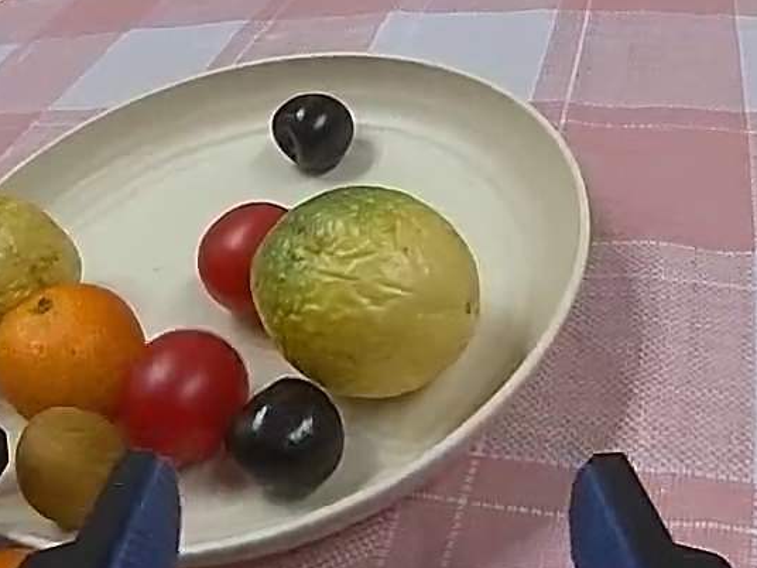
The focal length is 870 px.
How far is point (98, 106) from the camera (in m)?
0.376
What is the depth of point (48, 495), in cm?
17.0
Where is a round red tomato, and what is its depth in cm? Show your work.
Pixel: (188, 385)
Opposite edges: (133, 366), (228, 420)
Apparent span = sqrt((228 - 133)^2 + (420 - 366)^2) = 109 px
Real span ≈ 2.6 cm
Depth = focal length * real span / apparent span = 870 * 2.6 / 109 = 20.8 cm
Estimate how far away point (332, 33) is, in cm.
38.4
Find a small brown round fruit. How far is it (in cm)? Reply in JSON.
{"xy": [69, 448], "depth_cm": 17.4}
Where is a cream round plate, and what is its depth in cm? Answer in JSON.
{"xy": [157, 168], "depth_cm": 30.6}
